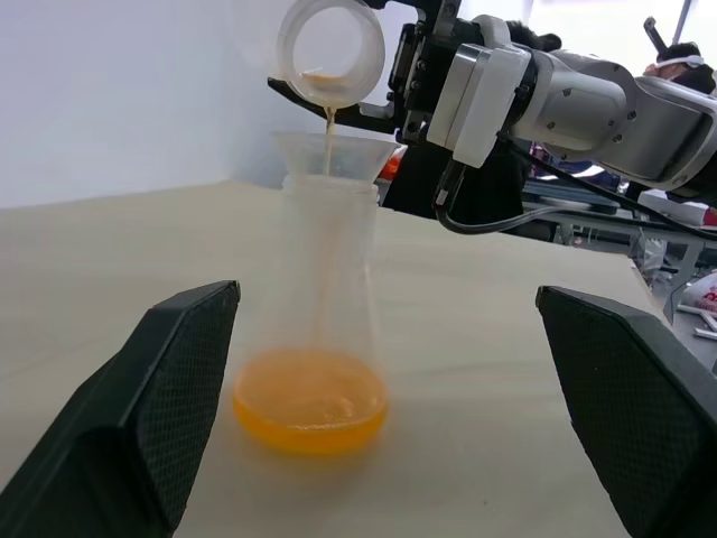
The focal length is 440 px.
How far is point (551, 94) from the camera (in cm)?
22.1
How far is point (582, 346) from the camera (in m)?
0.082
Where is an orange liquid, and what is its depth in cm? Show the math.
Pixel: (334, 414)
Edges: (233, 399), (386, 404)
Size in the image = sqrt((386 - 233)**2 + (404 - 399)**2) = 153 px
Real size ~ 8.5 cm
Depth = focal length * real size / size in the image = 440 * 8.5 / 153 = 24.4 cm
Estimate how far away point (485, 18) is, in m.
0.206
